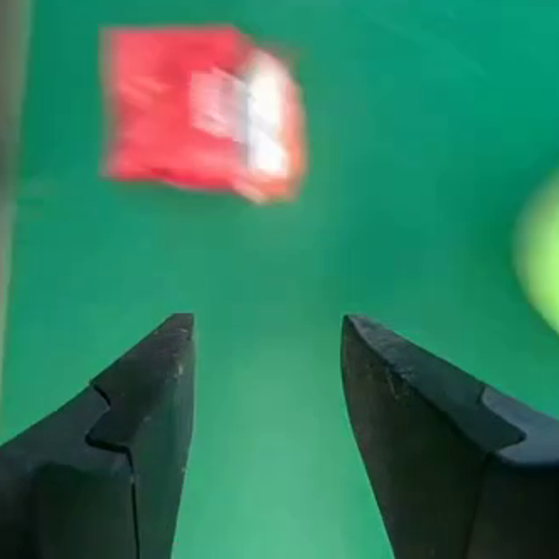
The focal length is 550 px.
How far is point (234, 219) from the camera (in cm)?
31.9
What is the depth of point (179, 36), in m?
0.31
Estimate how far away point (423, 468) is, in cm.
7.4
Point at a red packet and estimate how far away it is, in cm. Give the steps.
Position in the image: (204, 93)
Edges: (113, 114), (302, 114)
Apparent span = 302 − 113 = 189 px
Real span ≈ 11.0 cm
Distance from the camera = focal length × real span / apparent span = 550 × 11.0 / 189 = 32.0 cm
